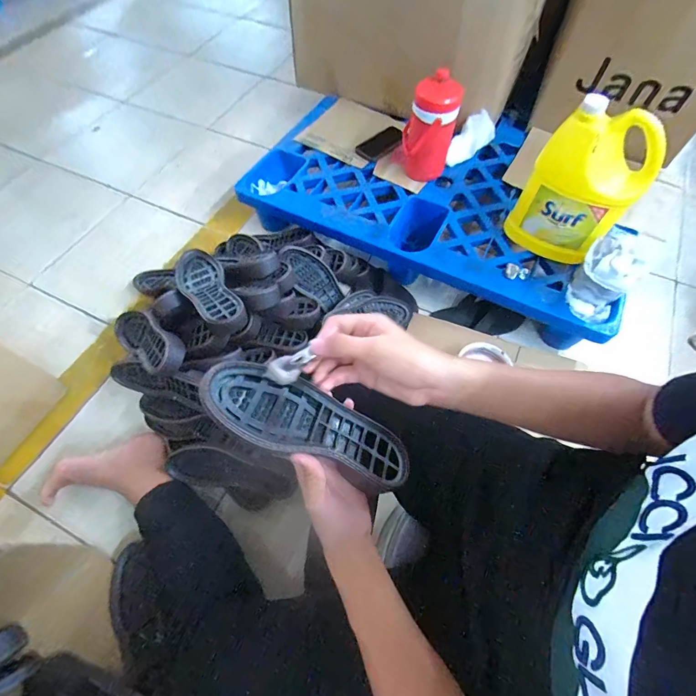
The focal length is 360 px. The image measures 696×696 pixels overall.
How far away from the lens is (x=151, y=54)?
1865 millimetres

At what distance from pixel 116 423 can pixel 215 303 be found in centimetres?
37.0

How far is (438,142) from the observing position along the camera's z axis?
3.018ft

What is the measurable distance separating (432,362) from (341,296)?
0.58 metres

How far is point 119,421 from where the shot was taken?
0.79m

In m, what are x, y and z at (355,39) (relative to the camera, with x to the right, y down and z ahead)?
(0.026, -0.992, 1.172)

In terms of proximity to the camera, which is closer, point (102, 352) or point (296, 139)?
point (102, 352)

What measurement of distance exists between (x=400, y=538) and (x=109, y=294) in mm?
969

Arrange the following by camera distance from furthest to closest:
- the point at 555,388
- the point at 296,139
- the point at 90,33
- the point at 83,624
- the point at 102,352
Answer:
1. the point at 90,33
2. the point at 296,139
3. the point at 102,352
4. the point at 83,624
5. the point at 555,388

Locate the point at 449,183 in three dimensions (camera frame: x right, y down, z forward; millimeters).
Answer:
(288, -466, 1029)

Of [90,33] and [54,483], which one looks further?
[90,33]

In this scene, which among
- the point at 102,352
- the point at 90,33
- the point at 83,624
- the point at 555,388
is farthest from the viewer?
the point at 90,33

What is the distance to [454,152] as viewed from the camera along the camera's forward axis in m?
1.04

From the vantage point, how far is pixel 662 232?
907mm

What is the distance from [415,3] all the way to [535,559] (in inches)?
57.32

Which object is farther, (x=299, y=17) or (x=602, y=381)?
(x=299, y=17)

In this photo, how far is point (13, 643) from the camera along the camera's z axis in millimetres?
596

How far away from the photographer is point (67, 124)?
1.51 m

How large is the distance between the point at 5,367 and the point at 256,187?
71.6 cm

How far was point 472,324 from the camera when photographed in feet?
3.19

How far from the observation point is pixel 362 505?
0.41m

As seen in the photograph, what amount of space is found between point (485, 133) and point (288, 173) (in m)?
0.57

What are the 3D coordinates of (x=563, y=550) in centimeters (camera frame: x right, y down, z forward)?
(24.5, 23.0, 41.4)
